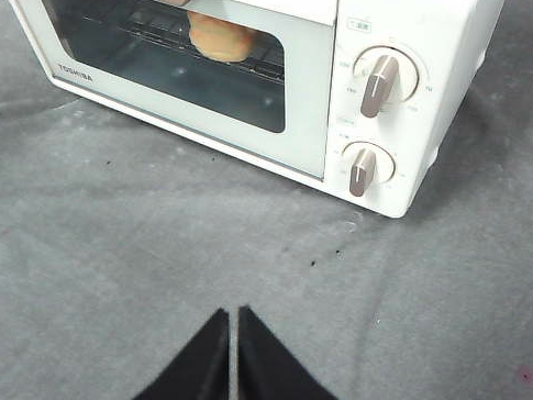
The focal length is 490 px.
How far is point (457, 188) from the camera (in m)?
0.413
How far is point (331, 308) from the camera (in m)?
0.362
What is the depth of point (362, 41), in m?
0.271
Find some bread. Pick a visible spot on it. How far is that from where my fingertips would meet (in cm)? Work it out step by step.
Where the fingertips would meet: at (234, 324), depth ≈ 12.3 cm
Bread: at (220, 41), depth ≈ 35.7 cm
Forward = object depth - fingertip depth = 35.7 - 12.3 = 23.4 cm
Right of the fingertips ≈ -0.9 cm
Down from the fingertips ≈ -14.8 cm
Straight-line distance = sqrt(forward^2 + right^2 + down^2) = sqrt(23.4^2 + (-0.9)^2 + (-14.8)^2) = 27.7 cm
